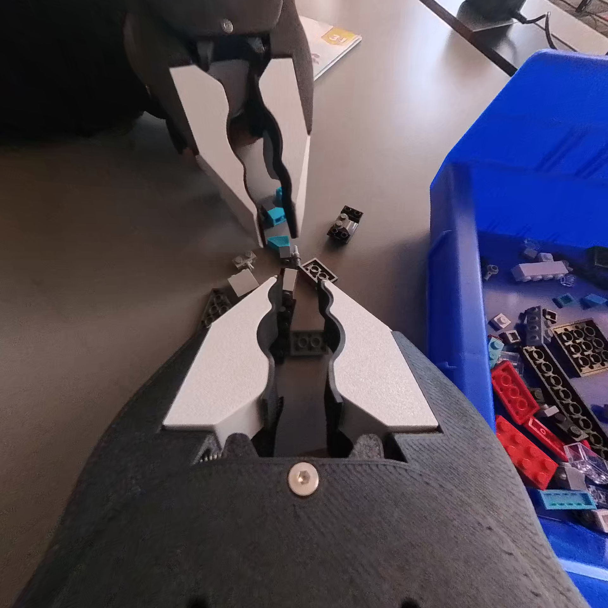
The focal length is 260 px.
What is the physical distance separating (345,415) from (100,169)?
28.9 centimetres

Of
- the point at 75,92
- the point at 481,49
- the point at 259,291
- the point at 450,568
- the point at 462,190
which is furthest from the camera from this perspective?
the point at 481,49

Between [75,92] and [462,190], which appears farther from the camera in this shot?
[75,92]

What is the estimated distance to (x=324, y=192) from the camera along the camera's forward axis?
22.0 centimetres

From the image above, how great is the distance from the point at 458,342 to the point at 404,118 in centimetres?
25.4

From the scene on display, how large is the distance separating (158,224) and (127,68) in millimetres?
139

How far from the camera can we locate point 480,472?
2.21 inches

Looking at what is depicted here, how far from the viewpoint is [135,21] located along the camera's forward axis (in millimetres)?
125

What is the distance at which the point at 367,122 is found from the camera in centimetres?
25.7

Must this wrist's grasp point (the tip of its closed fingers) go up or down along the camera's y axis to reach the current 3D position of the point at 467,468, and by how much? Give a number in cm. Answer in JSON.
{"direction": "down", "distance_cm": 5.1}

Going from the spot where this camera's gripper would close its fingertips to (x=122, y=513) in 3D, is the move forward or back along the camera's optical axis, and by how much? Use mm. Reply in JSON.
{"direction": "back", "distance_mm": 106}

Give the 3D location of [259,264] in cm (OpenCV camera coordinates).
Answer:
(-3.3, -2.9, 19.0)

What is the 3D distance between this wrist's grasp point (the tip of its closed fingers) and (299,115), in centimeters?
10.3

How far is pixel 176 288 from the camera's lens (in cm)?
18.1

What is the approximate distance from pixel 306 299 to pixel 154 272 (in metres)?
0.113

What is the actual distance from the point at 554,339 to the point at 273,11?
0.255m

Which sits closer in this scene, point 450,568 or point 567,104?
point 450,568

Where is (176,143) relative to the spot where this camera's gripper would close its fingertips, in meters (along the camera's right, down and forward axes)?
(-0.098, -0.110, 0.046)

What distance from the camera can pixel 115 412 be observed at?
14.9 cm

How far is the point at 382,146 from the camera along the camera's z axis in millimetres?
244

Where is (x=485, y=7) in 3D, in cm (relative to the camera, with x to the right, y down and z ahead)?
(24.1, -39.5, 34.0)

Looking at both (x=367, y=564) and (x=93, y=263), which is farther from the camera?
(x=93, y=263)

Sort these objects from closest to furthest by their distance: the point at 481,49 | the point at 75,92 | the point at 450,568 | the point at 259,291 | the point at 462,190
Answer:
the point at 450,568, the point at 259,291, the point at 462,190, the point at 75,92, the point at 481,49

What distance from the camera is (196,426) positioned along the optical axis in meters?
0.063

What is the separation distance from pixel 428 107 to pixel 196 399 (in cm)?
34.6

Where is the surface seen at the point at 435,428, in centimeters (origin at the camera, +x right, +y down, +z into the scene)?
(3.3, 3.2, 6.5)

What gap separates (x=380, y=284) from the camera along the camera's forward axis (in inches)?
7.30
